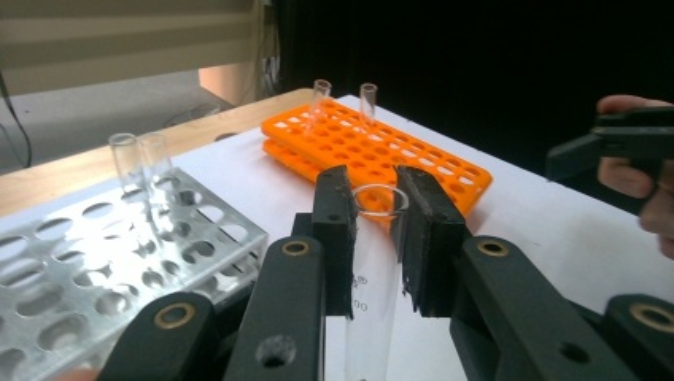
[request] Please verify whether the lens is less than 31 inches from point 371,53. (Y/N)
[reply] N.
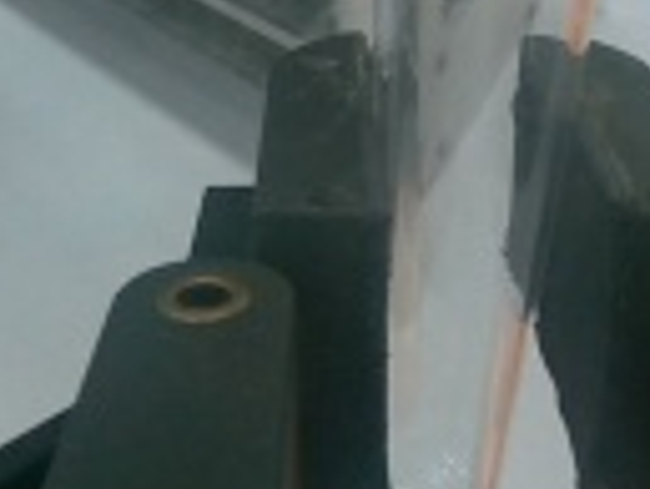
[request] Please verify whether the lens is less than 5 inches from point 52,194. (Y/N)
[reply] N.
